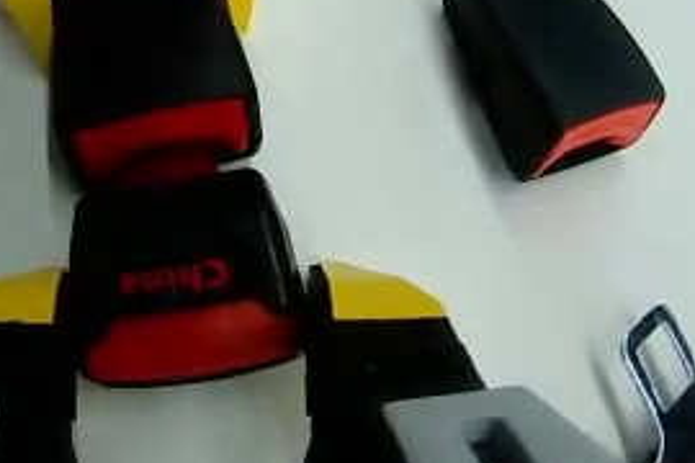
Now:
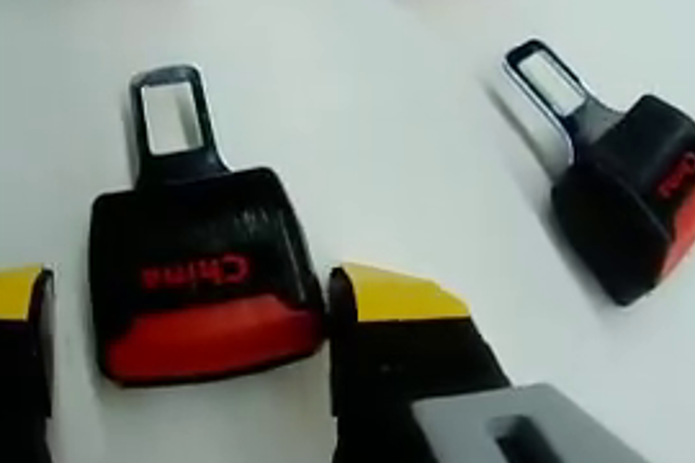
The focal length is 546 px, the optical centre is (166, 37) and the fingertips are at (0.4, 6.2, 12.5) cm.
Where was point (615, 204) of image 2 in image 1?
out of view
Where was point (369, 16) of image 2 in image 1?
[477, 240]
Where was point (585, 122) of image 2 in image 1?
[685, 409]
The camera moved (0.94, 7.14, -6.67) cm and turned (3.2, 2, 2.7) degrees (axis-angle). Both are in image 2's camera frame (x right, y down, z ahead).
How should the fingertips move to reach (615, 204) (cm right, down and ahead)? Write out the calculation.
Match in image 1: out of view, so can't triangulate
Depth ~ 10.7 cm
Right of the camera ~ 12.4 cm
Down from the camera ~ 4.6 cm
From the fingertips = (right, down, depth) - fingertips = (12.4, 4.6, 10.7) - (0.4, 6.2, 12.5) = (12.0, -1.6, -1.8) cm
Between the fingers? no
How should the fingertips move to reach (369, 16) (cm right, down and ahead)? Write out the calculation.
Match in image 1: (477, 240)
Lens distortion: too large to triangulate
Depth ~ 19.2 cm
Right of the camera ~ 7.5 cm
Down from the camera ~ -0.7 cm
From the fingertips = (right, down, depth) - fingertips = (7.5, -0.7, 19.2) - (0.4, 6.2, 12.5) = (7.1, -6.9, 6.7) cm
Between the fingers? no
